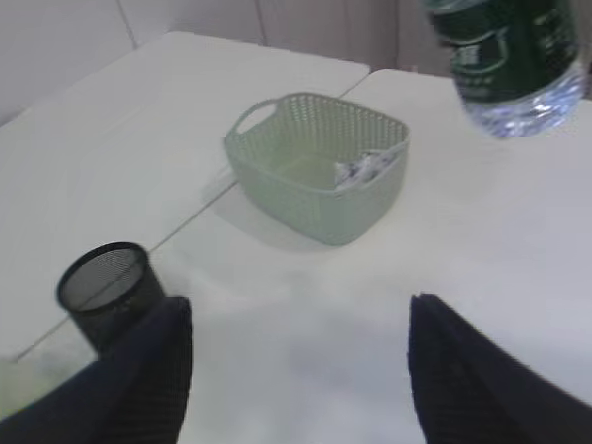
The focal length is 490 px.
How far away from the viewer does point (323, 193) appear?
489mm

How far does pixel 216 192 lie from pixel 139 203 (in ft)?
0.365

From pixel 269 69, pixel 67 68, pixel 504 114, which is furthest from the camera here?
pixel 67 68

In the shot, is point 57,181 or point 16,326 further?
point 57,181

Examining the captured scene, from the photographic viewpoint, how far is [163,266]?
22.95 inches

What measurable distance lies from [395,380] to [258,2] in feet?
4.012

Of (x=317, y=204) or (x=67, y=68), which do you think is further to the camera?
(x=67, y=68)

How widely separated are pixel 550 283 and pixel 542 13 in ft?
1.082

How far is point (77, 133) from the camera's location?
34.42 inches

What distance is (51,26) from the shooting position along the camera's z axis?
0.965 metres

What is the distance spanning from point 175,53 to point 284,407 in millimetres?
872

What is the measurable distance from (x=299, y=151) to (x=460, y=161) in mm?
216

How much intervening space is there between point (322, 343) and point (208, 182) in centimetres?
31.8

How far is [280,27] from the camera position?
1.470 meters

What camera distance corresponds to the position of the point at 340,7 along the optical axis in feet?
5.404

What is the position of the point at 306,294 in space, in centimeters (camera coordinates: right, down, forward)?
(1.1, 7.5, 51.2)

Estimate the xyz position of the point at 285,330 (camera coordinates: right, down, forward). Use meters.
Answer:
(-0.010, 0.105, 0.484)

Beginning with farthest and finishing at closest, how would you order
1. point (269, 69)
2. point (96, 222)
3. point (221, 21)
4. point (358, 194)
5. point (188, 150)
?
1. point (221, 21)
2. point (269, 69)
3. point (188, 150)
4. point (96, 222)
5. point (358, 194)

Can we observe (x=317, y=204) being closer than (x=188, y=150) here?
Yes

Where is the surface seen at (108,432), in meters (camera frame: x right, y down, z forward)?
(-0.027, 0.030, 0.072)

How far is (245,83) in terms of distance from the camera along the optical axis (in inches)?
35.47

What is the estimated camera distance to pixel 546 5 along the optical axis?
0.668ft

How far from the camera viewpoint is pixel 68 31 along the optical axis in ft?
3.261
